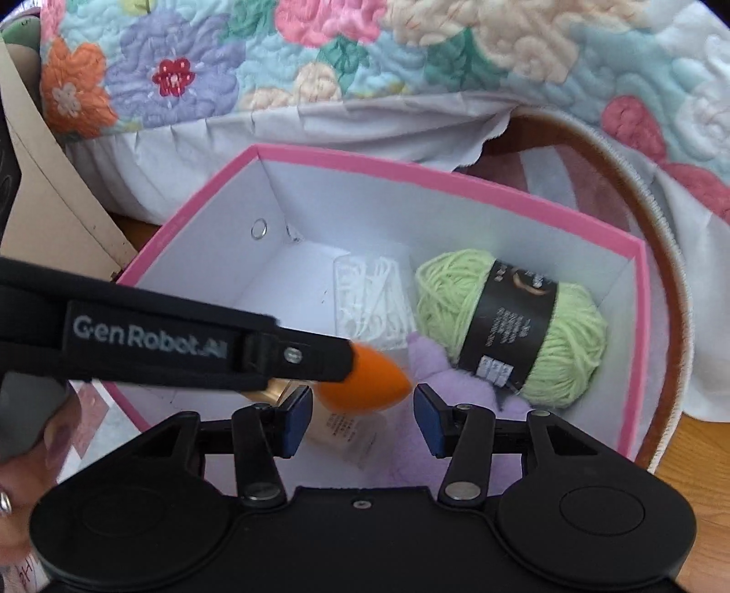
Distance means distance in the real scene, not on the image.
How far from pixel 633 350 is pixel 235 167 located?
0.281m

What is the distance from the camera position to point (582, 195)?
199 millimetres

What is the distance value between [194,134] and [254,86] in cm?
8.4

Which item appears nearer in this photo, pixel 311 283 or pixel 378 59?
pixel 378 59

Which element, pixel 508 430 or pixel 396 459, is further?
pixel 396 459

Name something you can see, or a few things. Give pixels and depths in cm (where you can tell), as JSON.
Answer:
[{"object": "purple plush", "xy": [438, 365], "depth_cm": 19.3}, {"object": "gold-capped bottle", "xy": [338, 424], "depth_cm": 19.2}, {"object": "beige board", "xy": [50, 192]}, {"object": "sponge", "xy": [365, 379], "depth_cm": 13.6}]

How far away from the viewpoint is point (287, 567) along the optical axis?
0.131 ft

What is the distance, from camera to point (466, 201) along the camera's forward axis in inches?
7.42

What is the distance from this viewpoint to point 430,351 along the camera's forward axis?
0.642 feet

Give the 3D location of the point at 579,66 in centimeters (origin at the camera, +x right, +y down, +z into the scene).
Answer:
(11.6, -13.2, 11.4)

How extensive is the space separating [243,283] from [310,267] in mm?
62

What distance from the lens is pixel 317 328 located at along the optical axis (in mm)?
268

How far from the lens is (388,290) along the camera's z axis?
0.798 feet

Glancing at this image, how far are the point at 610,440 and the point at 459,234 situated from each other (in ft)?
0.502

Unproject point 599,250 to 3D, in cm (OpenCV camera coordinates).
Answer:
(13.6, -3.8, 15.6)

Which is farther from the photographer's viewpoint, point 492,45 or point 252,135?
point 252,135

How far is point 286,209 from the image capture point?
289 millimetres

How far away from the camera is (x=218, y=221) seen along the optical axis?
0.241 m
